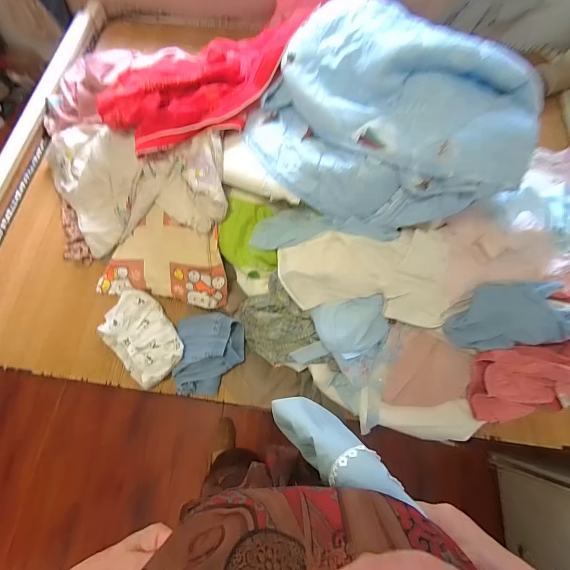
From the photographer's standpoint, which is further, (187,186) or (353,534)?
(187,186)

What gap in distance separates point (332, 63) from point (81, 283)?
0.903 m

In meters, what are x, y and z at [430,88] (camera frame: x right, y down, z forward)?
(0.284, -0.388, 0.598)

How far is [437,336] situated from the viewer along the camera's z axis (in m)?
0.840

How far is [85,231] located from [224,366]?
0.607m

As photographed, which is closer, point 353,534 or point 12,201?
point 353,534

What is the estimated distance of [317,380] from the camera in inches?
33.49

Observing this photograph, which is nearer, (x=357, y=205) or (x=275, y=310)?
(x=357, y=205)

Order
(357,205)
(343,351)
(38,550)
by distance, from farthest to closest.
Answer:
(38,550)
(343,351)
(357,205)

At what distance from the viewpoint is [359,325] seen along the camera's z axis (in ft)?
2.663

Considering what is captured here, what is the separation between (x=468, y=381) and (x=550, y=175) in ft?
2.294

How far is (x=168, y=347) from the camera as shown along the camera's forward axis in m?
0.826

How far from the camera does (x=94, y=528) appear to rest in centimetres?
115.0

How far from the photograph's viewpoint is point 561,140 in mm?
1290

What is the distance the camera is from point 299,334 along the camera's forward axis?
0.832 meters

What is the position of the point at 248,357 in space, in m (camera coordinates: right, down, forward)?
(-0.106, 0.196, 0.890)

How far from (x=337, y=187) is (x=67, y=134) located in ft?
3.009

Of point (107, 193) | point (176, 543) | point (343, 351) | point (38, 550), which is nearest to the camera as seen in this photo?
point (176, 543)

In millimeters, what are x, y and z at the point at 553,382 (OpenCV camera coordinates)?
(662, 236, 852)

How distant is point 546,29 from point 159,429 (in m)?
2.123

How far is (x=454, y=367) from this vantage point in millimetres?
843

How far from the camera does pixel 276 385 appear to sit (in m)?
0.883

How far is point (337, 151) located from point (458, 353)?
1.917 ft
